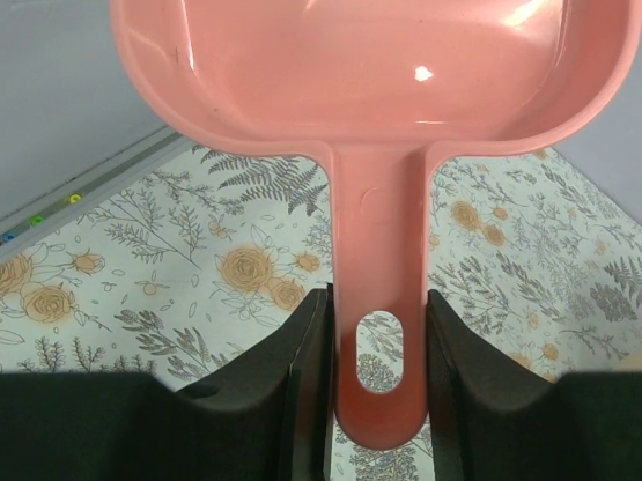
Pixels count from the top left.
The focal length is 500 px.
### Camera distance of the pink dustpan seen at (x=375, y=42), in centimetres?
15.1

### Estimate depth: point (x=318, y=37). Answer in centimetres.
15.3

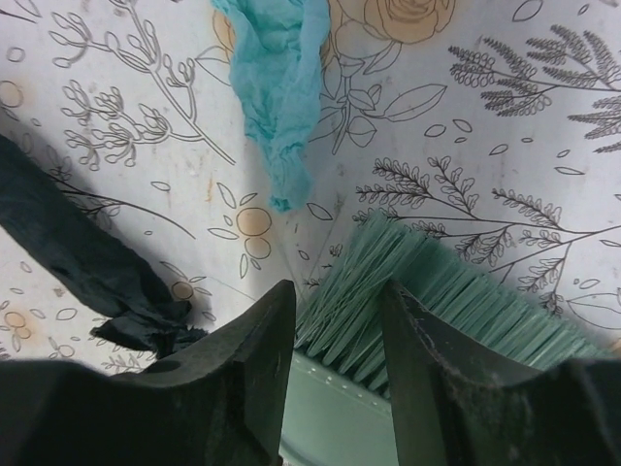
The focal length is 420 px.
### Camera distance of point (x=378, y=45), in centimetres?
12.7

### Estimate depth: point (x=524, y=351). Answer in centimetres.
14.1

